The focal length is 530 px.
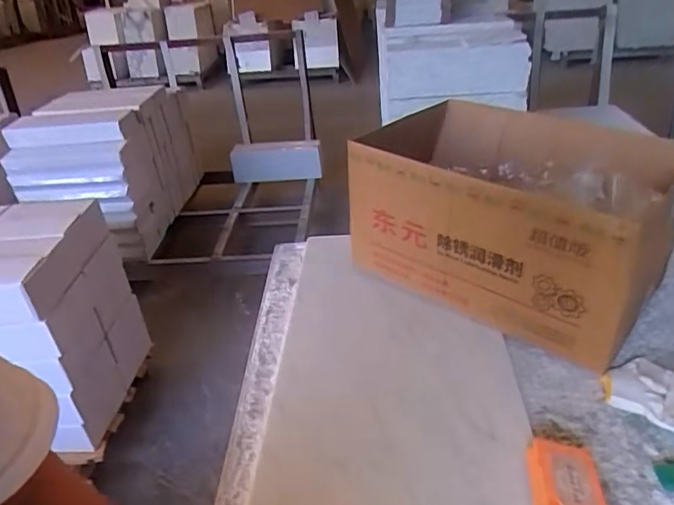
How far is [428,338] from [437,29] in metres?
1.79

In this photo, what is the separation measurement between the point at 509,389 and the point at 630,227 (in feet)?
0.77

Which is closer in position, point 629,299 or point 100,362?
point 629,299

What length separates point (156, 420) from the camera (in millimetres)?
1700

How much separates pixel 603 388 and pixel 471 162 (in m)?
0.49

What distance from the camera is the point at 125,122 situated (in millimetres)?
2632

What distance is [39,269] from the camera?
1400mm

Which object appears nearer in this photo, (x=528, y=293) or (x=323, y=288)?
(x=528, y=293)

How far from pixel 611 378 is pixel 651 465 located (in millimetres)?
117

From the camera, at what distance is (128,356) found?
1594 mm

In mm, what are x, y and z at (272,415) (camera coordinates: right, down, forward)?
(-78, 199, 645)

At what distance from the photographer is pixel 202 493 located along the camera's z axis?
151.5 cm

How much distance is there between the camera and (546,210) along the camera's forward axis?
59.1 cm

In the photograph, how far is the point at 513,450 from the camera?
56.8 centimetres

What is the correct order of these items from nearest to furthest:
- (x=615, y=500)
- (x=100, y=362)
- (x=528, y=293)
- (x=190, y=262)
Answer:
(x=615, y=500)
(x=528, y=293)
(x=100, y=362)
(x=190, y=262)

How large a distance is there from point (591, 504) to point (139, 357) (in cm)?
141.8

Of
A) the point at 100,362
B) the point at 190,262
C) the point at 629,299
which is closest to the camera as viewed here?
the point at 629,299

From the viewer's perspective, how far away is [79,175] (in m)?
2.37

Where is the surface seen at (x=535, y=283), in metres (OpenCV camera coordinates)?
(0.247, 0.039, 0.651)

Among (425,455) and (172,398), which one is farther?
(172,398)

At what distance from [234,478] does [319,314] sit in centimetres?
28.6

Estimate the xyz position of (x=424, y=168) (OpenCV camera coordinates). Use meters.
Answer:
(0.115, -0.111, 0.691)

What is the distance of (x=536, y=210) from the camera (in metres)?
0.59
